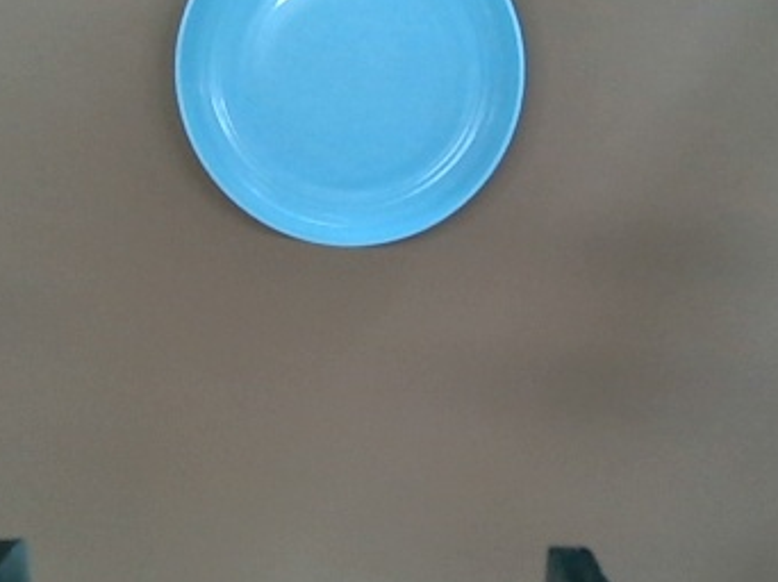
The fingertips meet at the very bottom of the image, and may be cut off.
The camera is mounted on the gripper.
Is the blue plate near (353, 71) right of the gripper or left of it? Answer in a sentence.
The blue plate near (353, 71) is positioned to the gripper's right.

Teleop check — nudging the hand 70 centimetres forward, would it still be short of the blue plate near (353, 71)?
Nope

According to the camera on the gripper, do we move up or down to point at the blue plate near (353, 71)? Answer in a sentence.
For the fingers to point right at the blue plate near (353, 71), the wrist-cam view says move up.

